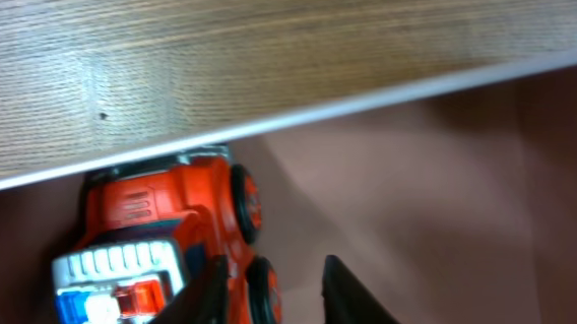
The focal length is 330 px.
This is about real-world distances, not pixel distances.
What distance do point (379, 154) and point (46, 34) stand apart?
16.2 cm

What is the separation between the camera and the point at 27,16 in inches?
5.59

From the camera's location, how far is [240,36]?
0.144 metres

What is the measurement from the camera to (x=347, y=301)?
0.068 meters

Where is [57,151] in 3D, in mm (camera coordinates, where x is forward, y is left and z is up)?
(153, 111, 5)

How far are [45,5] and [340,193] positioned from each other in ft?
0.521

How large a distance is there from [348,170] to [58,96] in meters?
0.139

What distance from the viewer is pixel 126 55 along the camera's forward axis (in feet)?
0.477

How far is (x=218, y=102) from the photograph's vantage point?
14.9 centimetres

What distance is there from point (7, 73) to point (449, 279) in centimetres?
23.1

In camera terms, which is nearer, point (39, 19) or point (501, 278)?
point (39, 19)

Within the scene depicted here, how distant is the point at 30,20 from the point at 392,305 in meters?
0.217

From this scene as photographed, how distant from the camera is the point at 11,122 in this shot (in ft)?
0.493

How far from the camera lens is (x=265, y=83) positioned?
0.486 ft

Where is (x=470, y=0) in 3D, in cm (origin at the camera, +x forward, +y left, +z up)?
(14.2, -7.9, 7.0)

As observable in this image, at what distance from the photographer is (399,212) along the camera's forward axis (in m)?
0.158

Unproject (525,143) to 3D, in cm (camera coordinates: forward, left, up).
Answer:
(15.2, -10.8, 0.8)

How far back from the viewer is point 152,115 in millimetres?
150

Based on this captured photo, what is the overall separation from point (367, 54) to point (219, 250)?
0.338 feet
